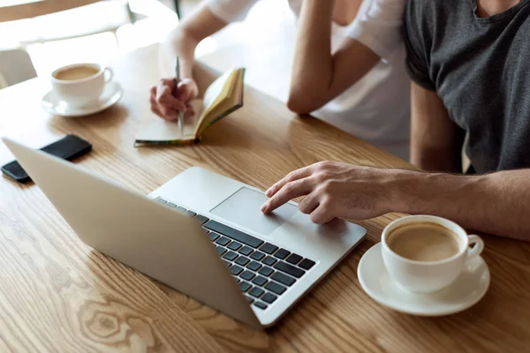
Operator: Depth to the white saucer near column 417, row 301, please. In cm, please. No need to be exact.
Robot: Roughly 104 cm.
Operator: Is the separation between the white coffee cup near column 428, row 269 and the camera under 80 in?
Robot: Yes
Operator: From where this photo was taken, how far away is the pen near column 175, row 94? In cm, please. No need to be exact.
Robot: It's about 156 cm away.
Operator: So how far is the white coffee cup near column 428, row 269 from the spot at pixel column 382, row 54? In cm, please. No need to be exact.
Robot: 65 cm
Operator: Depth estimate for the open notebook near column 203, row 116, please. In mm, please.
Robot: The depth is 1443 mm.
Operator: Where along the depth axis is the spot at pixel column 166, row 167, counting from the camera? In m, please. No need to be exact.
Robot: 1.38 m or so.
